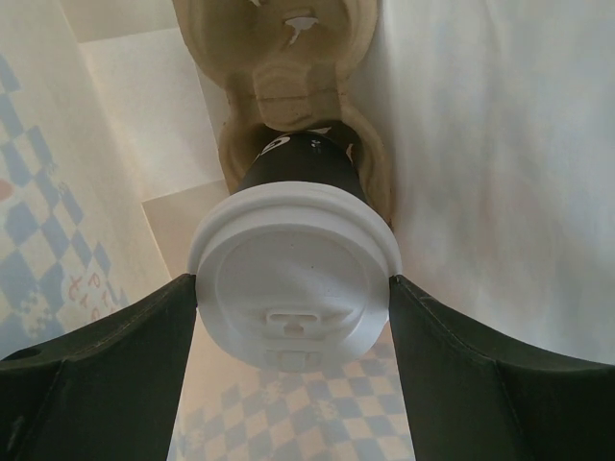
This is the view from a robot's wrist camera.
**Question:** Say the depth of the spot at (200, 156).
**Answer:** About 24.7 centimeters.

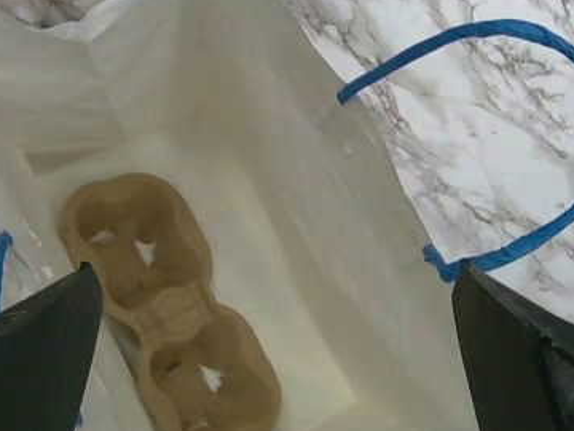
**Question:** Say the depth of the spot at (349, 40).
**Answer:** About 55.6 centimeters.

